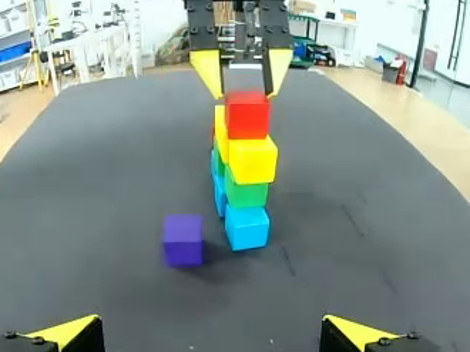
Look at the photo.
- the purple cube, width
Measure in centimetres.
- approx. 3.0 centimetres
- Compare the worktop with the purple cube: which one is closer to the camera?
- the purple cube
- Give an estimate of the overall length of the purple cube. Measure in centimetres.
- approx. 4.3 centimetres
